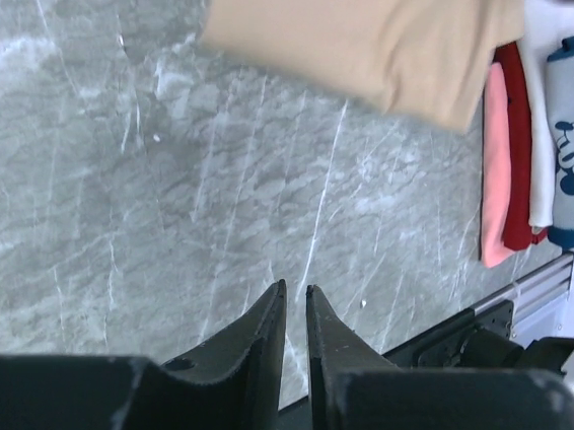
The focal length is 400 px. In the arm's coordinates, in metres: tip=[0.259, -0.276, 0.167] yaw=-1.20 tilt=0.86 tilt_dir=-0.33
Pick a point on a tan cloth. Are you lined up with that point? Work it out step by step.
Tan cloth: pixel (411, 56)
Where the gripper would land, going straight down: (169, 224)
Offset right in the image: about 0.176 m
Offset up in the image: about 0.118 m
Image right, in the arm's axes = (cos(yaw), sin(yaw)) = (cos(-1.20), sin(-1.20)) = (0.362, -0.932)
Image up, in the arm's axes = (-sin(yaw), cos(yaw)) = (0.932, 0.362)
Move = offset right * image right + offset up * image up = 0.176 * (0.362, -0.932) + 0.118 * (0.932, 0.362) = (0.174, -0.121) m
New position = tip + move = (0.259, -0.276) + (0.174, -0.121) = (0.433, -0.397) m
Distance to move = sqrt(0.174^2 + (-0.121)^2) = 0.212 m
Lined up (within 0.02 m)? 0.212 >= 0.02, so no
